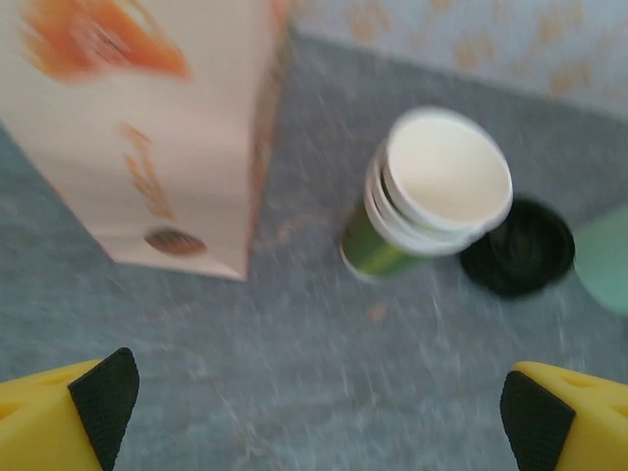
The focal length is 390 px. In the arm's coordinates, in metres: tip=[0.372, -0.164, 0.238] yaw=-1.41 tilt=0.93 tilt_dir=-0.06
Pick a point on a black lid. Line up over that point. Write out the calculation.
Black lid: pixel (526, 254)
Spot straight below the gripper: (235, 408)
Offset right in the image ≈ 0.266 m
Offset up in the image ≈ 0.137 m
Image right, in the arm's axes = (cos(yaw), sin(yaw)) = (cos(-1.41), sin(-1.41)) = (0.160, -0.987)
Image up, in the arm's axes = (-sin(yaw), cos(yaw)) = (0.987, 0.160)
Move = offset right × image right + offset up × image up = 0.266 × (0.160, -0.987) + 0.137 × (0.987, 0.160) = (0.178, -0.241) m
Goal = tip + move = (0.372, -0.164) + (0.178, -0.241) = (0.550, -0.405) m
Length of the move = √(0.178² + (-0.241)²) = 0.300 m
Already lined up (within 0.02 m)? 0.300 ≥ 0.02, so no
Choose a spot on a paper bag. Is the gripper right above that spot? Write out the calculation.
Paper bag: pixel (138, 103)
Spot straight below the gripper: (235, 408)
Offset right in the image ≈ -0.064 m
Offset up in the image ≈ 0.109 m
Image right, in the arm's axes = (cos(yaw), sin(yaw)) = (cos(-1.41), sin(-1.41)) = (0.160, -0.987)
Image up, in the arm's axes = (-sin(yaw), cos(yaw)) = (0.987, 0.160)
Move = offset right × image right + offset up × image up = -0.064 × (0.160, -0.987) + 0.109 × (0.987, 0.160) = (0.097, 0.081) m
Goal = tip + move = (0.372, -0.164) + (0.097, 0.081) = (0.469, -0.083) m
Length of the move = √(0.097² + 0.081²) = 0.126 m
Lined up (within 0.02 m)? 0.126 ≥ 0.02, so no
